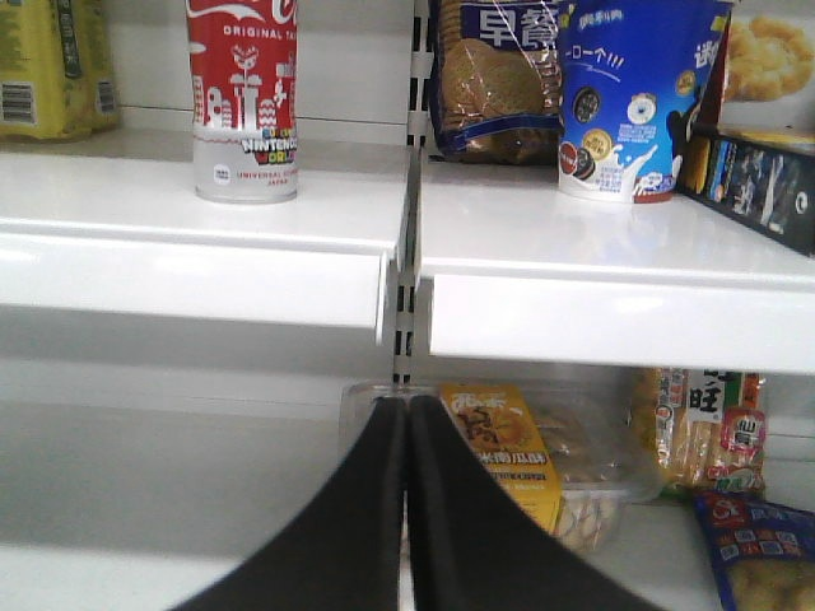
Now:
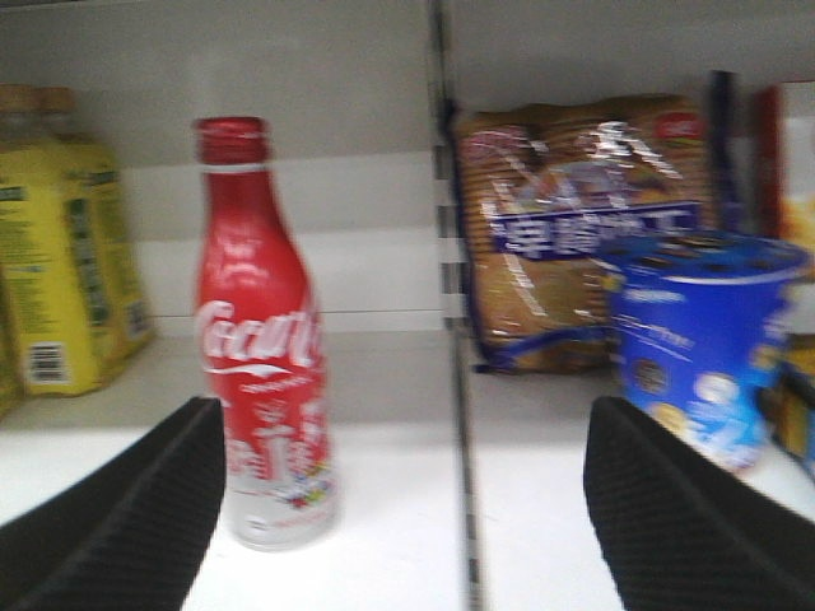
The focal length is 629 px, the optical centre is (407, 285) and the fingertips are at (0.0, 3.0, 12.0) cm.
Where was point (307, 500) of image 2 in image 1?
[270, 159]
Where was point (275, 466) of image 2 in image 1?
[245, 116]
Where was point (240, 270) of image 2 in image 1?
out of view
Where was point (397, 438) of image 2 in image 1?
[354, 177]
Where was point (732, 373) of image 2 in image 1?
[655, 94]
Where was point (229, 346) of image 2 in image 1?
out of view
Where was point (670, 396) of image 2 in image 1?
[600, 120]
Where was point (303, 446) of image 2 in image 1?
[273, 106]
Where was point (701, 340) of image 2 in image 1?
[631, 59]
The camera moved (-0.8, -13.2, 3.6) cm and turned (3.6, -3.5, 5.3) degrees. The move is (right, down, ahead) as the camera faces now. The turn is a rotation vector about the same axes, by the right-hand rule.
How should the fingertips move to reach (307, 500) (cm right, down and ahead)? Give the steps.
Same point in image 1: (270, 159)
Lens distortion: small
With the camera's turn undone = (270, 159) rotated by (-3.6, 3.5, -5.3) degrees = (302, 212)
Parallax in y = 212 - 500 = -288 px
Pixels from centre = 212 - 285 = -73 px
Depth = (focal length × move down - pixels from centre × move ahead) / parallax = (629 × (-13.2) - (-73) × 3.6) / (-288) = (-8302.8 - (-262.8)) / (-288) = -8040 / (-288) = 27.9 cm
Right of the camera = (x - centre x) × depth / focal length = (307 - 407) × 27.9 / 629 = -4.4 cm
Down from the camera = (y - centre y) × depth / focal length = (500 - 285) × 27.9 / 629 = 9.5 cm
Offset = (right, down, depth) - fingertips = (-4.4, 9.5, 27.9) - (0.0, 3.0, 12.0) = (-4.4, 6.5, 15.9) cm
Is that point where the fingertips would close? no
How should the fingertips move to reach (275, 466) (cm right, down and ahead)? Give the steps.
Same point in image 1: (245, 116)
Lens distortion: small
With the camera's turn undone = (245, 116) rotated by (-3.6, 3.5, -5.3) degrees = (275, 173)
Parallax in y = 173 - 466 = -293 px
Pixels from centre = 173 - 285 = -112 px
Depth = (focal length × move down - pixels from centre × move ahead) / parallax = (629 × (-13.2) - (-112) × 3.6) / (-293) = (-8302.8 - (-403.2)) / (-293) = -7899.6 / (-293) = 27.0 cm
Right of the camera = (x - centre x) × depth / focal length = (275 - 407) × 27.0 / 629 = -5.7 cm
Down from the camera = (y - centre y) × depth / focal length = (466 - 285) × 27.0 / 629 = 7.8 cm
Offset = (right, down, depth) - fingertips = (-5.7, 7.8, 27.0) - (0.0, 3.0, 12.0) = (-5.7, 4.8, 15.0) cm
Is that point where the fingertips would close? no
